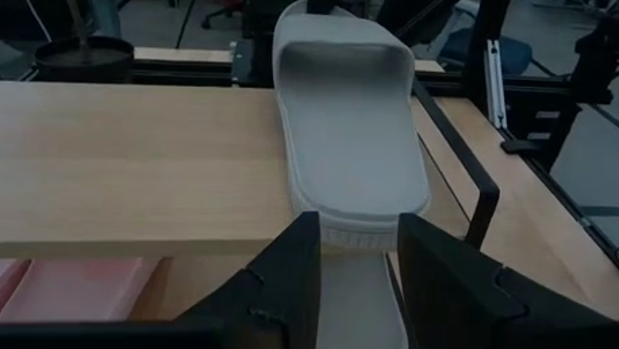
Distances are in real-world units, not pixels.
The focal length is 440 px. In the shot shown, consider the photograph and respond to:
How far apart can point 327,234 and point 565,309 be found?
16.3 cm

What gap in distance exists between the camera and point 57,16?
7.590 ft

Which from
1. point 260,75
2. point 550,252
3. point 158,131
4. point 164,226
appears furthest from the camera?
point 260,75

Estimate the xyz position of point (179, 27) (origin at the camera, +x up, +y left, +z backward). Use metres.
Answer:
(1.183, 1.050, -3.507)

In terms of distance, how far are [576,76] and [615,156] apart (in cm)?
202.1

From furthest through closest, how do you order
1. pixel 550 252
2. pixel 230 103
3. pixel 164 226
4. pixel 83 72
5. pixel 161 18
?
1. pixel 161 18
2. pixel 83 72
3. pixel 550 252
4. pixel 230 103
5. pixel 164 226

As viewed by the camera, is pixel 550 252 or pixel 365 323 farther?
pixel 550 252

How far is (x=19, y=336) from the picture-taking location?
0.04 metres

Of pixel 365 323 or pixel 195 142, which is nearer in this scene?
pixel 195 142

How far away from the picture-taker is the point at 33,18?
2377 millimetres

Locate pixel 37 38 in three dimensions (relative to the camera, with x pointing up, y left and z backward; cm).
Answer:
(75.8, 151.7, -243.2)

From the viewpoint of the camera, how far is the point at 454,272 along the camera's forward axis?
0.07m

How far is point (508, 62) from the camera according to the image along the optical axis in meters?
1.98

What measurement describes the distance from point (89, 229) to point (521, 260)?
0.40 metres

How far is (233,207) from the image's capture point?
0.824ft

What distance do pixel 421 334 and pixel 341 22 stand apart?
296mm

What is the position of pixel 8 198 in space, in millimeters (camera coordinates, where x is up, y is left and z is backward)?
(-13, 166, -244)

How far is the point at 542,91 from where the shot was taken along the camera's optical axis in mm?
776

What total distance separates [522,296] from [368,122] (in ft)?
0.71

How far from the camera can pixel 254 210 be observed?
0.25 m

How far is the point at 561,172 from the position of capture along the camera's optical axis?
2215 mm

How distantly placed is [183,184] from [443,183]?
0.17 m

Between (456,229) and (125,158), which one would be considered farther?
(125,158)
